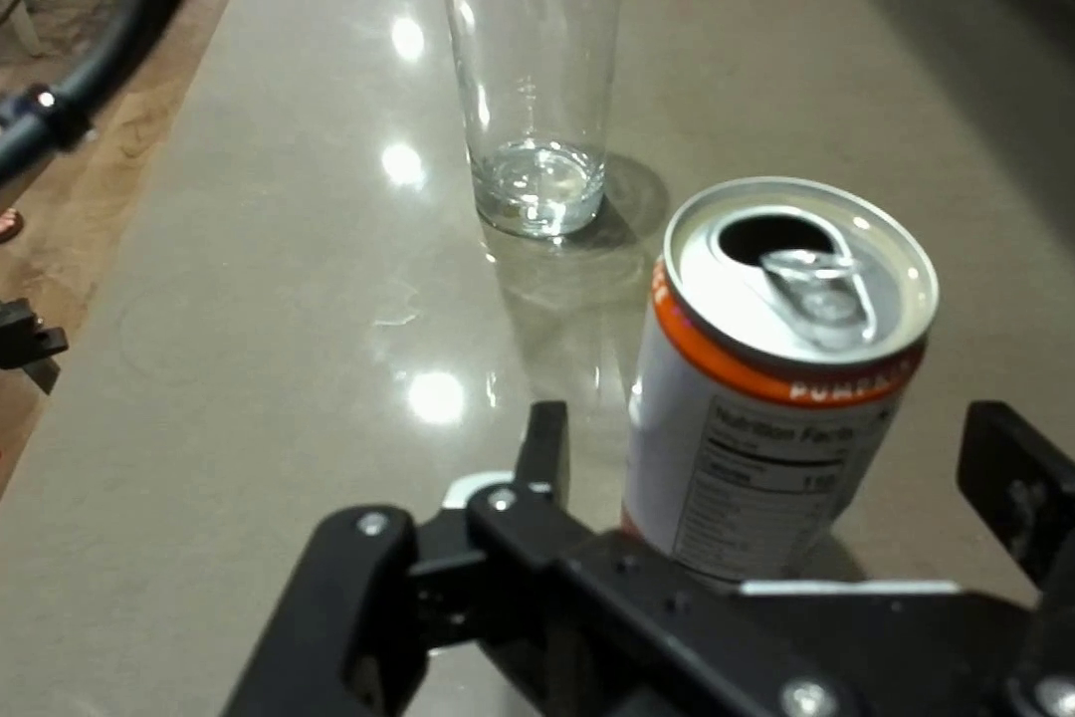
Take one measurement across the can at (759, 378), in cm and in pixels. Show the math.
Physical size ≈ 5.5 cm
Endpoints: (642, 339), (891, 422)
Size in pixels = √((891 − 642)² + (422 − 339)²) = 262 px
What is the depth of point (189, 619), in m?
0.22
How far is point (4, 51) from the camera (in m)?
2.05
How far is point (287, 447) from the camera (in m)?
0.26
